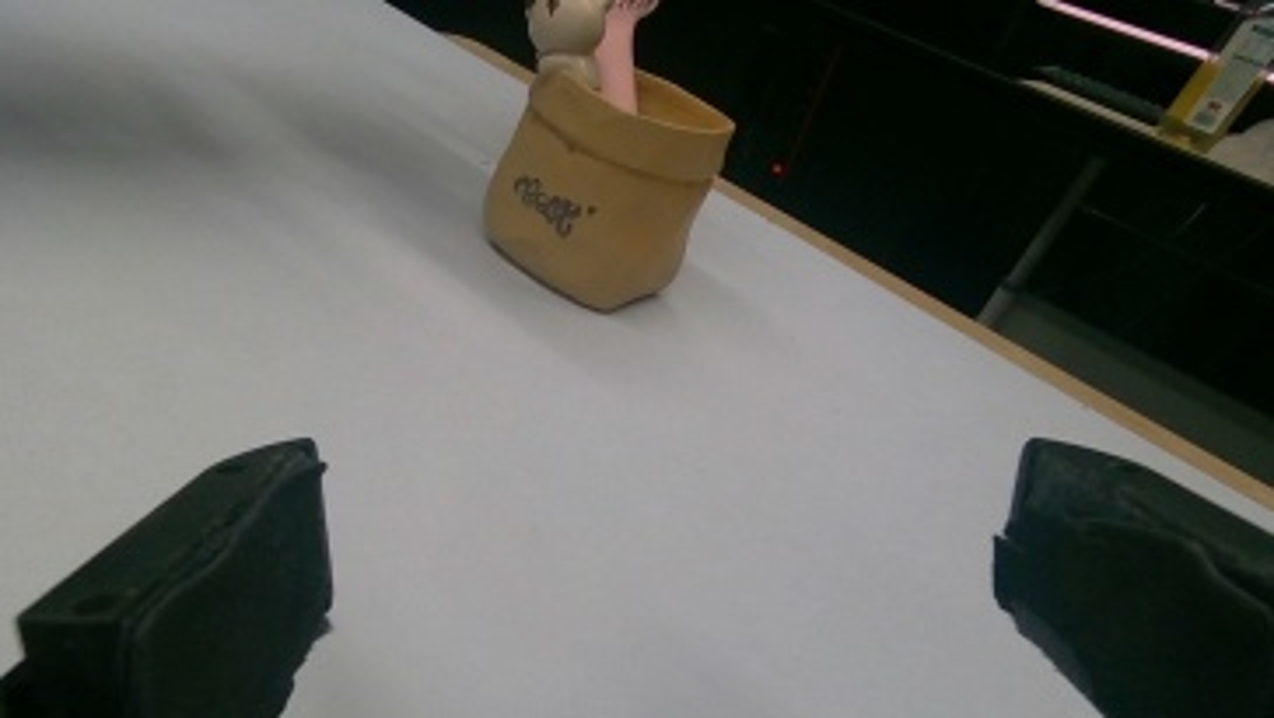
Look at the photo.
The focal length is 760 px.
> Tell me if the holder would slide into a 0.04 m opening without touching the sides.
no
> So how far away from us is the holder in this picture? [m] No need to be exact. Leave out the unit.
0.27
